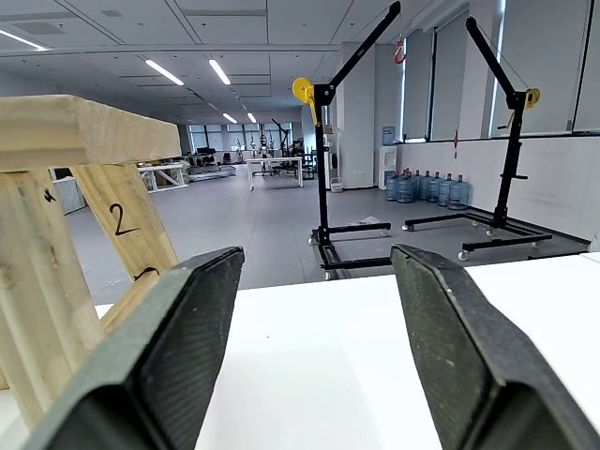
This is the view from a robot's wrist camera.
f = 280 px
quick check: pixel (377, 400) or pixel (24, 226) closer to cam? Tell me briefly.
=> Measured from the camera, the closer of pixel (377, 400) and pixel (24, 226) is pixel (24, 226).
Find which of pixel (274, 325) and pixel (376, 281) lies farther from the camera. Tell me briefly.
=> Of pixel (274, 325) and pixel (376, 281), the camera is farther from pixel (376, 281).
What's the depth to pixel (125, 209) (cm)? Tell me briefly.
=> The estimated depth of pixel (125, 209) from the camera is 22.3 centimetres.
